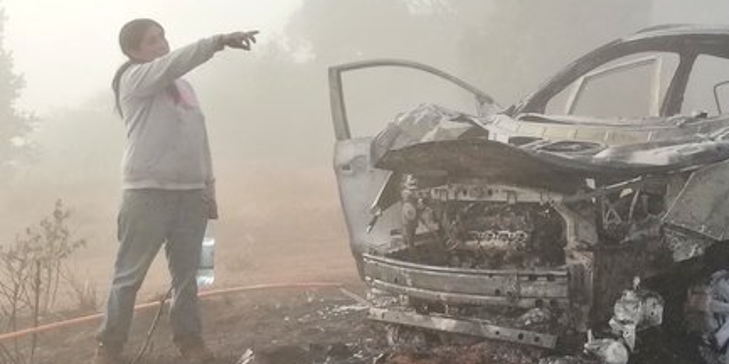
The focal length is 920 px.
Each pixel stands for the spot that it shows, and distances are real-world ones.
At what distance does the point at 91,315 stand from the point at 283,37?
118 feet

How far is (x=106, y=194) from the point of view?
27066 millimetres

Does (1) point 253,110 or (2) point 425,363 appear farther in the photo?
(1) point 253,110

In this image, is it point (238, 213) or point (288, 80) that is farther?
point (288, 80)

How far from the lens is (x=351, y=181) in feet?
19.8

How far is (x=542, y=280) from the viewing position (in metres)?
4.43

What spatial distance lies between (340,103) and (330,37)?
121 ft

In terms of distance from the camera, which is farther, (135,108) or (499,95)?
(499,95)

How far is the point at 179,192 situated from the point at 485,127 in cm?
201

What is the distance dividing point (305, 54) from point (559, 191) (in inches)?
1548

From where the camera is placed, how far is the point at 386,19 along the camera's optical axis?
42.8 meters

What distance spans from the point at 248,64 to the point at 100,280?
2766cm

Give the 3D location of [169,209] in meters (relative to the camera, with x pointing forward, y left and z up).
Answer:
(6.11, 1.24, -0.19)

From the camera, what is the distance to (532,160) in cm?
438

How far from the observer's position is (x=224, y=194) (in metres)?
26.7

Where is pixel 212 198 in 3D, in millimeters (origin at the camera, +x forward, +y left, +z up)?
(6412, 1011, -116)

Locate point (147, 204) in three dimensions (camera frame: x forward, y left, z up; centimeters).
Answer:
(601, 135, -15)

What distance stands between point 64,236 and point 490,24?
86.7 feet

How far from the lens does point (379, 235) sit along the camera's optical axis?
18.5 ft

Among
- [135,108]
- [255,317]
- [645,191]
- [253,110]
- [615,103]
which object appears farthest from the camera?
[253,110]

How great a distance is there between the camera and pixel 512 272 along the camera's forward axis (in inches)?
178

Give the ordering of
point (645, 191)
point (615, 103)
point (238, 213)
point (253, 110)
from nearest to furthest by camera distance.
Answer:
point (645, 191) → point (615, 103) → point (238, 213) → point (253, 110)

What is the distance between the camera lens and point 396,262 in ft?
16.5
